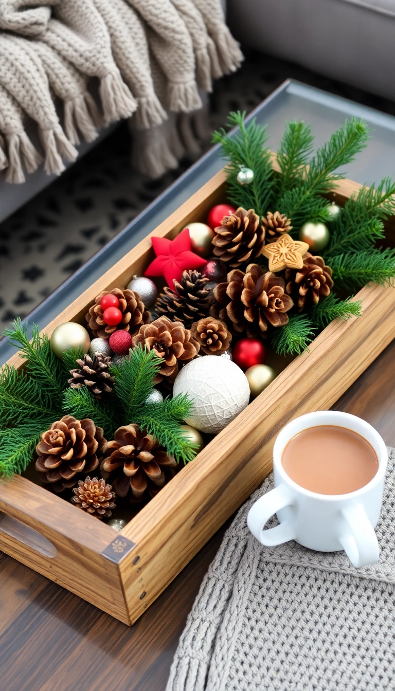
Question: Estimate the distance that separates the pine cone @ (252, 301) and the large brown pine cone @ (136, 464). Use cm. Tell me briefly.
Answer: Somewhere around 19.1 cm.

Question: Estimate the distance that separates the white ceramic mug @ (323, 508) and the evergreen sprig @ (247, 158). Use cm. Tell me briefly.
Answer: Somewhere around 39.3 cm.

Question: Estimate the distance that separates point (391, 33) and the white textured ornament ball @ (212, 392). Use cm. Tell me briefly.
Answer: Somewhere around 74.9 cm.

